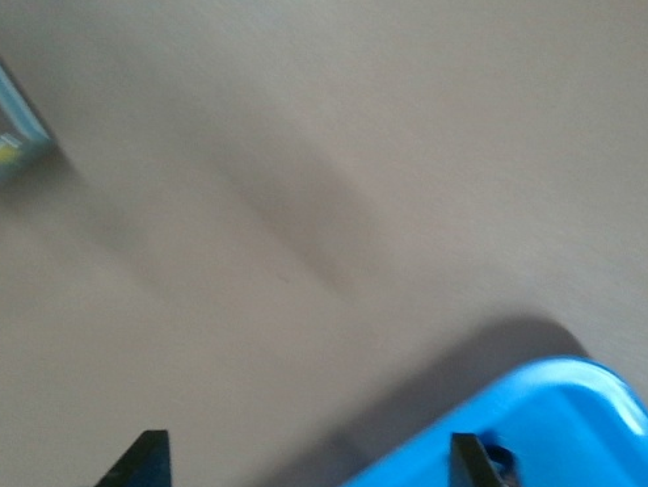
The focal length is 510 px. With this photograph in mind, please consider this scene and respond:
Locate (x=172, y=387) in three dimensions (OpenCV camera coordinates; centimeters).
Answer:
(-8.1, 7.7, 26.9)

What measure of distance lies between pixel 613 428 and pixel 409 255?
12.6 centimetres

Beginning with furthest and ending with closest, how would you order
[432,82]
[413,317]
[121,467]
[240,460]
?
1. [240,460]
2. [413,317]
3. [432,82]
4. [121,467]

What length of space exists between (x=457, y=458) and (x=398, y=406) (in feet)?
0.424

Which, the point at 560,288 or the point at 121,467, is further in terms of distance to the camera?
the point at 560,288

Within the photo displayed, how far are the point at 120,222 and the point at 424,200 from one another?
0.490ft

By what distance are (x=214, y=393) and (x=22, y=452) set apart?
12.0 centimetres

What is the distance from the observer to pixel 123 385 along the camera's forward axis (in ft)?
0.891

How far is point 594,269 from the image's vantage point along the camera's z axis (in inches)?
9.36

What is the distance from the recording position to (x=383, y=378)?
0.845ft

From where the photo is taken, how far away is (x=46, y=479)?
0.942 ft

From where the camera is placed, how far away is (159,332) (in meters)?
0.264

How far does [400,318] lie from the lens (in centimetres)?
25.1

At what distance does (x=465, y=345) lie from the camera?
25.1 cm

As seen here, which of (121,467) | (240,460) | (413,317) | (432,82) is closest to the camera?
(121,467)

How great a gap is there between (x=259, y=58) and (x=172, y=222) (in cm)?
8.8

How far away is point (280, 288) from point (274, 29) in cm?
12.0

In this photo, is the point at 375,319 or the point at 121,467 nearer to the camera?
the point at 121,467

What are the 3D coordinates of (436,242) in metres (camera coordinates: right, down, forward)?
(0.054, 0.000, 0.243)

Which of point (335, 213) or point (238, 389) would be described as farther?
point (238, 389)

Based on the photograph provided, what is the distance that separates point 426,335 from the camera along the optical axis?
0.251m

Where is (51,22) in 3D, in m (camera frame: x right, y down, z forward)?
(-0.125, -0.101, 0.241)

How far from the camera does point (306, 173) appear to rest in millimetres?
243
